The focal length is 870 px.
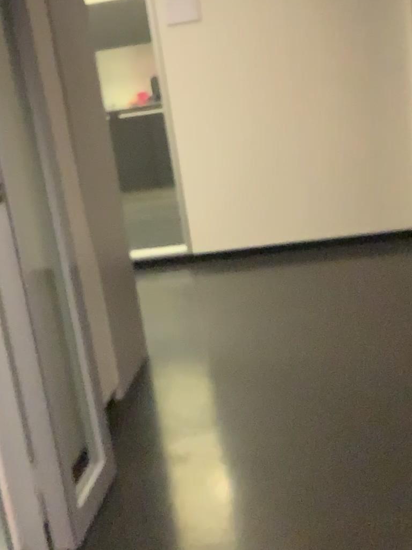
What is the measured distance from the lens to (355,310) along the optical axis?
4192mm

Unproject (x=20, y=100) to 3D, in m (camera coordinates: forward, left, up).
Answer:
(2.56, 0.55, 0.52)

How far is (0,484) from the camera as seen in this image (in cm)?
236

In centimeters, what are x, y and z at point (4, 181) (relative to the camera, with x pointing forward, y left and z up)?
(241, 56, 26)

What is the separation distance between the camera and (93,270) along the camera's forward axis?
11.1 feet

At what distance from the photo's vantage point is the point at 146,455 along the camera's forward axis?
3.02 meters

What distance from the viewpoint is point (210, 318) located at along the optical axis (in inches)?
175

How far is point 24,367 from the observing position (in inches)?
92.6

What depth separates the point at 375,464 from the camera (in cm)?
274

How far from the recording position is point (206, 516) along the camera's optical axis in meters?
2.59

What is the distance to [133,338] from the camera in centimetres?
372

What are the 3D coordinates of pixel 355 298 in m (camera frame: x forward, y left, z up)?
(4.37, -0.75, -0.12)
